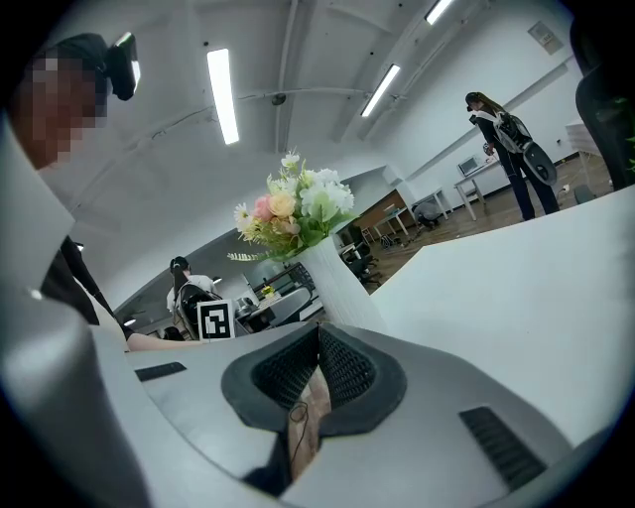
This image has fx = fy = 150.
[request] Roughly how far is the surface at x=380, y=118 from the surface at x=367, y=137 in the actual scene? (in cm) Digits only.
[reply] 63.0
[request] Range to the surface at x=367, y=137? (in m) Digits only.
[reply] 3.414
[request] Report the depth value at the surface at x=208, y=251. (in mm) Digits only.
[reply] 3216
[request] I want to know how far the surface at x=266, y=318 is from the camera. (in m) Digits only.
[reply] 0.198
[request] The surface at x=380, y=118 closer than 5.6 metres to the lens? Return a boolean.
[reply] True
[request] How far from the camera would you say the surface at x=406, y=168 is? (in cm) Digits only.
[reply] 325.1
